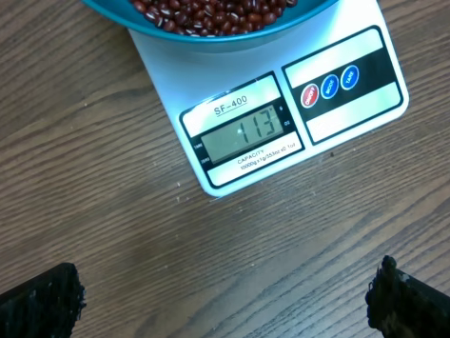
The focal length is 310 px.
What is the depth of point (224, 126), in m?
0.204
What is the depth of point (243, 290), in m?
0.229
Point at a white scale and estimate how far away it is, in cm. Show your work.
Pixel: (265, 104)
Endpoints: (169, 117), (384, 21)
Span in pixels = sqrt((384 - 169)**2 + (117 - 21)**2) = 235 px
Real span ~ 15.2 cm
Distance from the camera = focal length * real span / span in pixels = 310 * 15.2 / 235 = 20.1 cm
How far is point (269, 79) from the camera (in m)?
0.201
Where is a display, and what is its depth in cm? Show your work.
Pixel: (257, 127)
Endpoints: (206, 150), (279, 118)
Span in pixels = sqrt((279 - 206)**2 + (150 - 118)**2) = 80 px
Real span ~ 5.2 cm
Distance from the camera = focal length * real span / span in pixels = 310 * 5.2 / 80 = 20.1 cm
